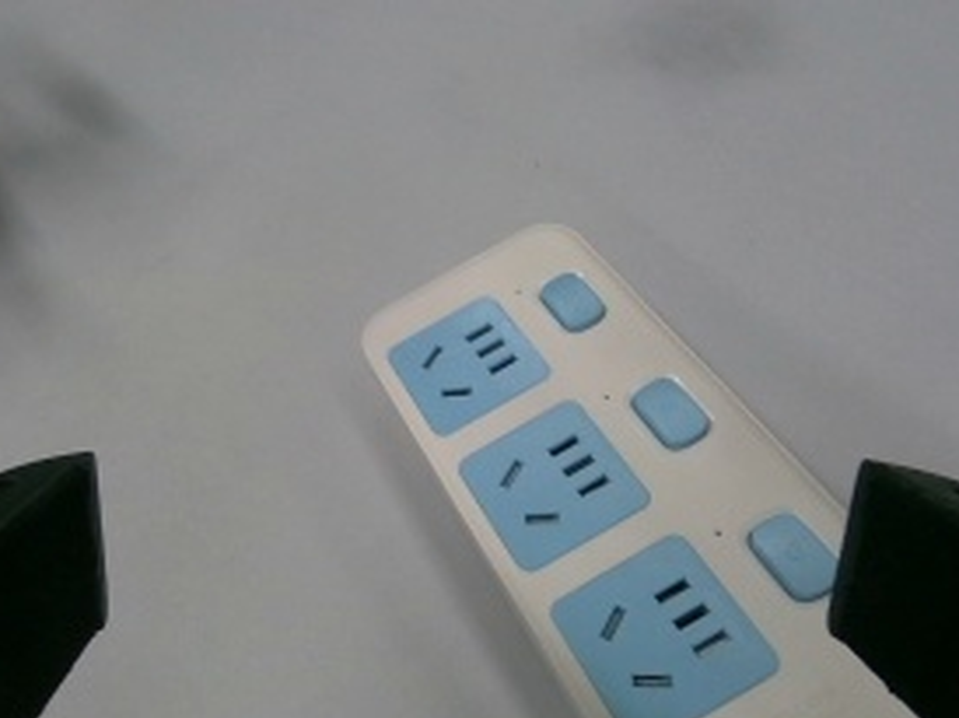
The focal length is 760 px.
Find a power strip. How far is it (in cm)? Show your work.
Position in the image: (652, 523)
Edge pixels: (548, 658), (825, 494)
Size in pixels = sqrt((825 - 548)^2 + (658 - 494)^2) = 322 px
True size: about 6.9 cm
Distance = focal length * true size / size in pixels = 760 * 6.9 / 322 = 16.3 cm
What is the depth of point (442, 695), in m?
0.19
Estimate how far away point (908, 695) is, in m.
0.08
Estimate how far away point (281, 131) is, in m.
0.33
